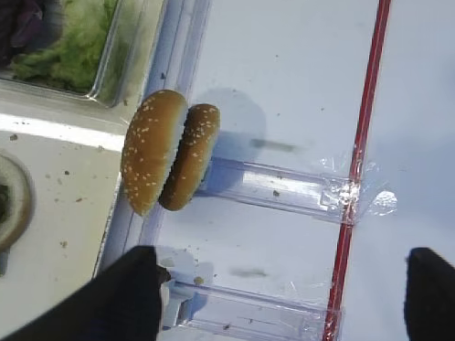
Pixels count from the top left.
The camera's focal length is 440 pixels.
- the red strip seen at (340, 267) left/right from fingers: right by 50 mm
- the red strip seen at (340, 267) offset from fingertips along pointing direction: 215 mm
